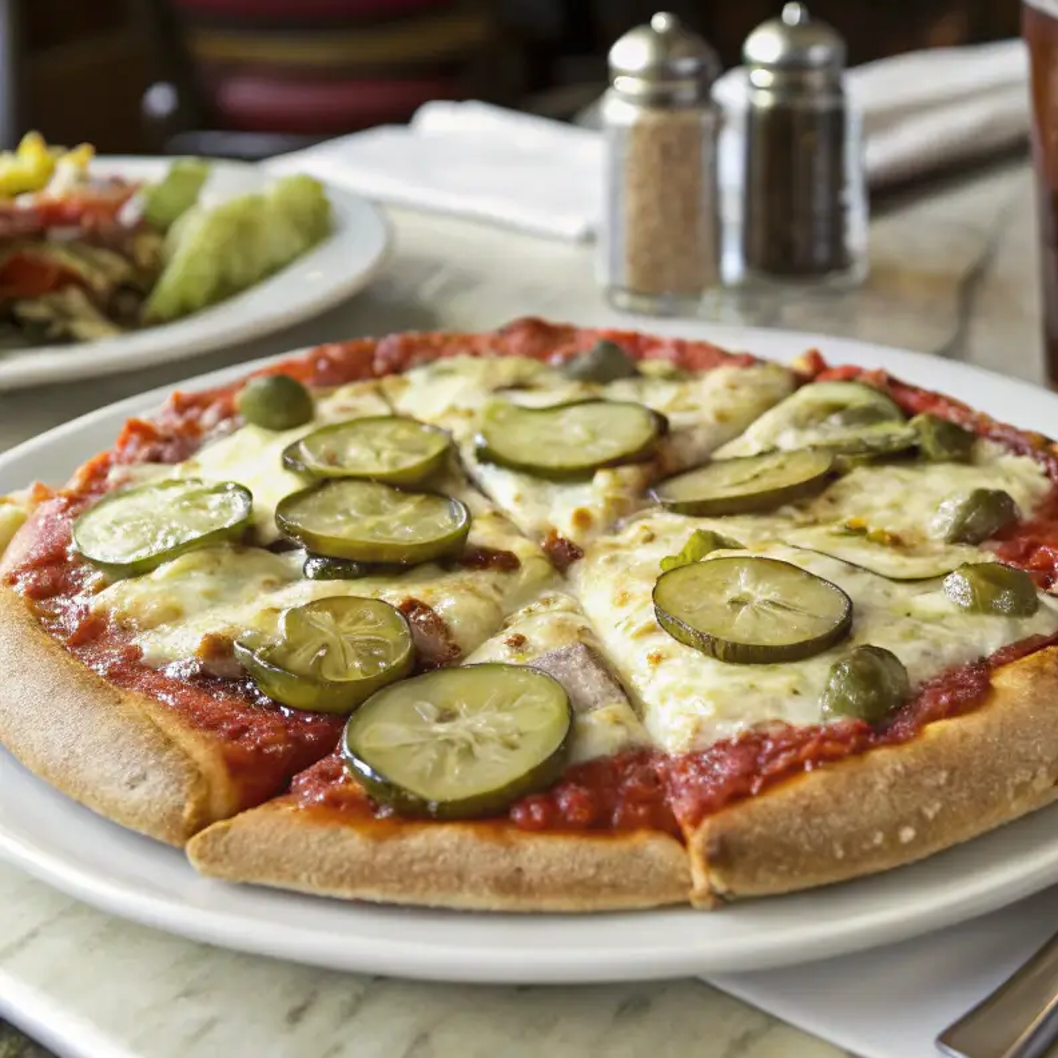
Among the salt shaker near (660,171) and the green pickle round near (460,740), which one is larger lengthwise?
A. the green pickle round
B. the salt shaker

B.

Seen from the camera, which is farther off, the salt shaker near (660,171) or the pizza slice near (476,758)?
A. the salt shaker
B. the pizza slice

A.

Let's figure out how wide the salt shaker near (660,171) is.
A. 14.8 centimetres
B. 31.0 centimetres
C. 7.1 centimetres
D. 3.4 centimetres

D.

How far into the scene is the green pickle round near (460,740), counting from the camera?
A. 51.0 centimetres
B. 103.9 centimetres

A.

